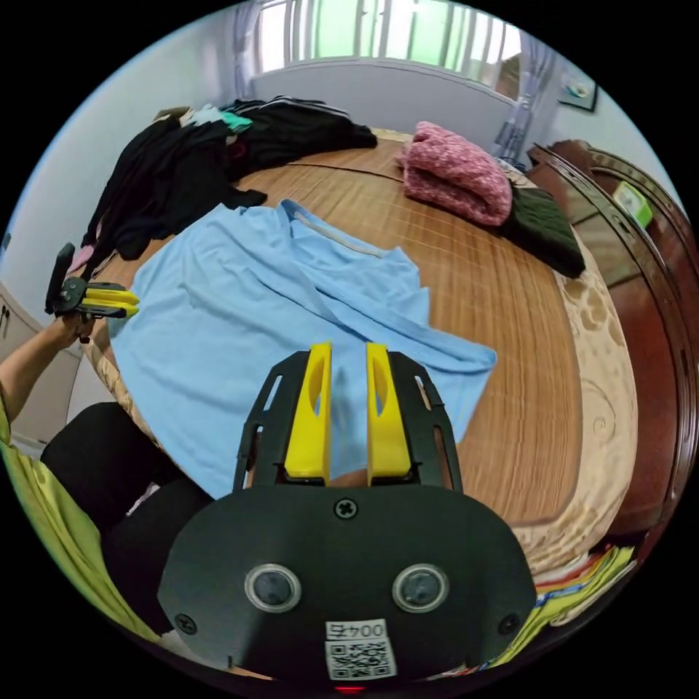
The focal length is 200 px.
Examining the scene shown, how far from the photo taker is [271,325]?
264 millimetres

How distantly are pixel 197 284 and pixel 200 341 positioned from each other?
0.12 meters

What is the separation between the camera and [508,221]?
35.9 cm

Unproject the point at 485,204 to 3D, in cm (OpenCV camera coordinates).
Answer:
(33.5, -36.8, 35.2)

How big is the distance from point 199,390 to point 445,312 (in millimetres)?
375

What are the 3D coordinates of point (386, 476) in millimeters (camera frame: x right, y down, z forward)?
(12, 42, 61)

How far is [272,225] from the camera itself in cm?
34.9

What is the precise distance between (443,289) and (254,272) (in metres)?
0.32

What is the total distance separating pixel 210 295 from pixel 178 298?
7.3 centimetres

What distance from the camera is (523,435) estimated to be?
222mm

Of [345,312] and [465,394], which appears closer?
[465,394]

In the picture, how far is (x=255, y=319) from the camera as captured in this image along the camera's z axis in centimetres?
26.7

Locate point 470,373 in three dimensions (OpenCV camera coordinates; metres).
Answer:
(0.161, 0.027, 0.243)

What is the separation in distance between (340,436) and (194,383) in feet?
0.68

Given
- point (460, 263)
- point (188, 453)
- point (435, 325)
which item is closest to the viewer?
point (188, 453)

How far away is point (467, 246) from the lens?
14.51 inches

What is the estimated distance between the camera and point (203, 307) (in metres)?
0.27

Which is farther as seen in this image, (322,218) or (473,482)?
(322,218)

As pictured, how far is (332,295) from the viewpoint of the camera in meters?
0.28

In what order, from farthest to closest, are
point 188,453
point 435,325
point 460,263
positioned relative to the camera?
point 460,263 → point 435,325 → point 188,453

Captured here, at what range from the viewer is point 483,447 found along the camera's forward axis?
8.55 inches

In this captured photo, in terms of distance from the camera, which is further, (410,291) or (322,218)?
(322,218)

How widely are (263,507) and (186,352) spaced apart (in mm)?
300
